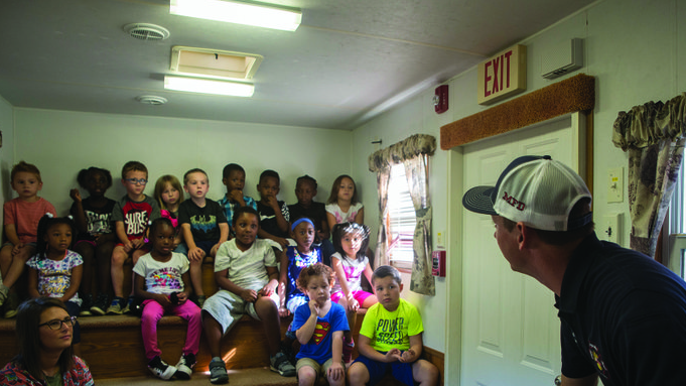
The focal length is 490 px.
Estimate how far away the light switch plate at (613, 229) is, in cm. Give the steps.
Opposite edges: (622, 213), (621, 245)
Physical size ~ 12.6 cm
Apparent size = sqrt((622 - 621)**2 + (245 - 213)**2) = 32 px
Distance from the camera = focal length * physical size / apparent size = 490 * 12.6 / 32 = 192.9 cm
